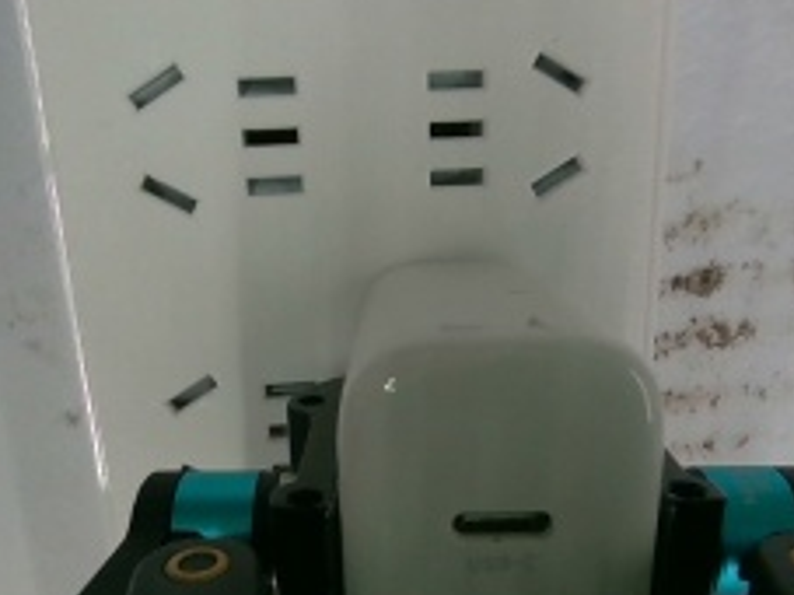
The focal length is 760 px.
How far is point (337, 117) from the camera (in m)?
0.102
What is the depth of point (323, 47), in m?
0.099
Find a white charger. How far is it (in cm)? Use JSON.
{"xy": [501, 425], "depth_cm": 7.1}
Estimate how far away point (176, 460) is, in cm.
11.4
